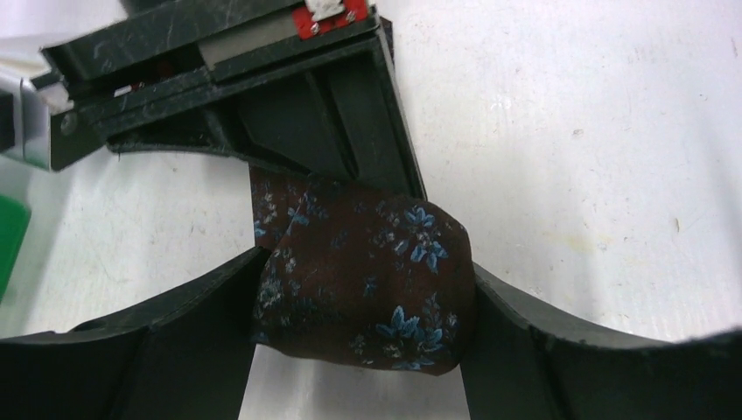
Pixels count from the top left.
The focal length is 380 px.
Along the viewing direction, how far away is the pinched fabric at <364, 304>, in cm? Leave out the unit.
10.1
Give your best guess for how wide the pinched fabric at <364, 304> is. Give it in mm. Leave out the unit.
60
